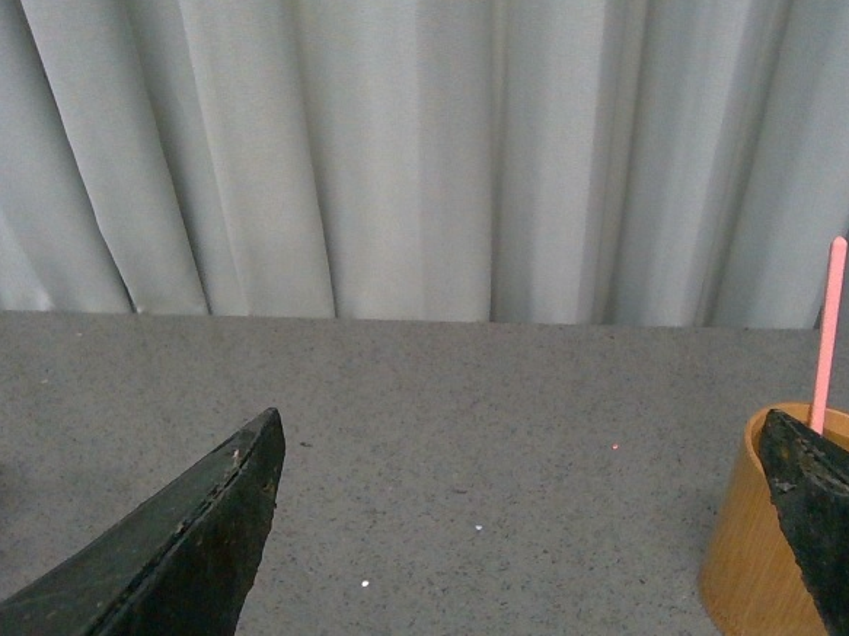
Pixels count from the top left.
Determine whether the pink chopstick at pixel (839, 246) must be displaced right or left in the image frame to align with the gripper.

left

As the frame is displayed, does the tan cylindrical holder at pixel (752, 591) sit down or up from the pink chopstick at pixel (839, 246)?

down

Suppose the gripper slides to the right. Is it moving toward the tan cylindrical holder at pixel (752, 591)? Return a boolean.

True

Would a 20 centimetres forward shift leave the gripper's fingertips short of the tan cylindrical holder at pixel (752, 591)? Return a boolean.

False

